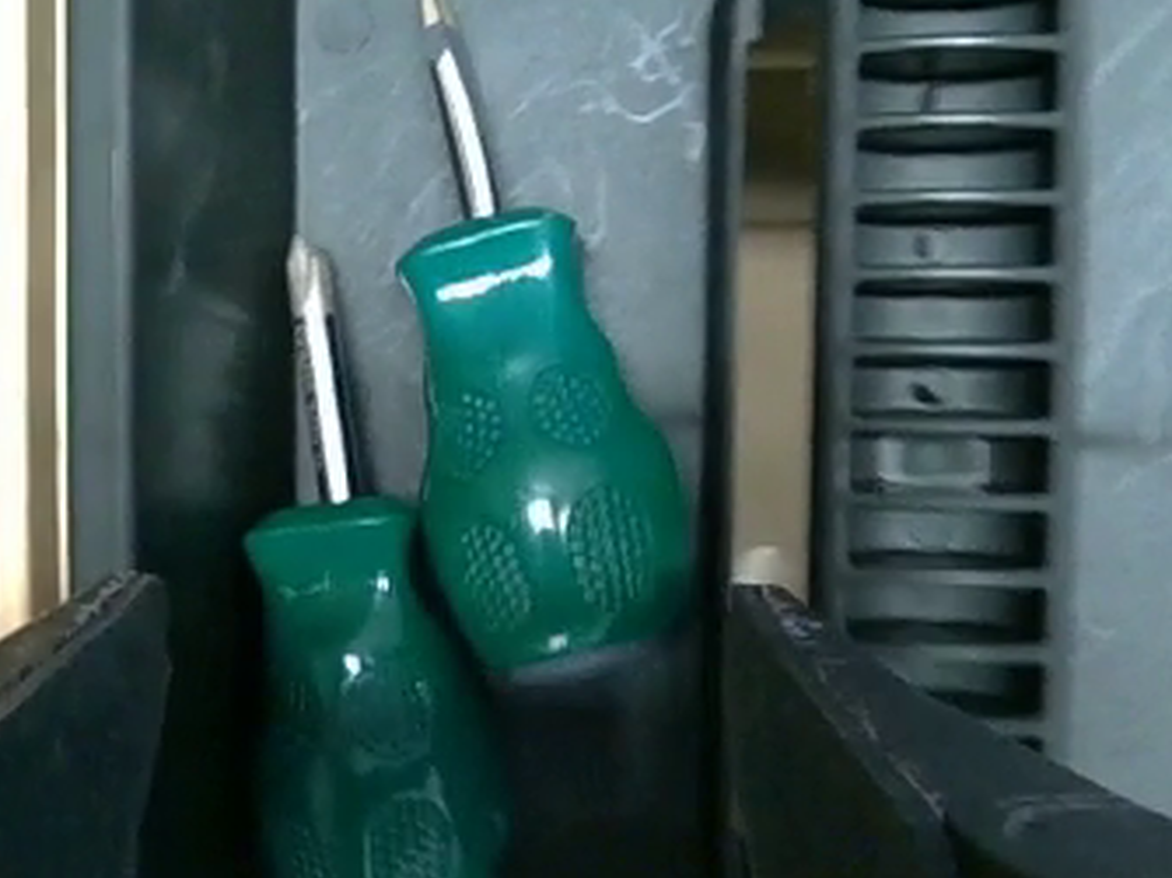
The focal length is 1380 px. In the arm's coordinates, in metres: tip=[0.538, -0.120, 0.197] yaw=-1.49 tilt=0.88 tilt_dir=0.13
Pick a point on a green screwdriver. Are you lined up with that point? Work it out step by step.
Green screwdriver: pixel (379, 778)
Spot straight below the gripper: (459, 587)
Gap right in the image ≈ -0.010 m
Gap up in the image ≈ -0.024 m
Image right, in the arm's axes = (cos(yaw), sin(yaw)) = (cos(-1.49), sin(-1.49)) = (0.081, -0.997)
Image up, in the arm's axes = (-sin(yaw), cos(yaw)) = (0.997, 0.081)
Move = gap right * image right + gap up * image up = -0.010 * (0.081, -0.997) + (-0.024) * (0.997, 0.081) = (-0.025, 0.008) m
Goal = tip + move = (0.538, -0.120) + (-0.025, 0.008) = (0.513, -0.112) m
Distance to move = sqrt((-0.025)^2 + 0.008^2) = 0.026 m
Lined up (within 0.02 m)? 0.026 >= 0.02, so no
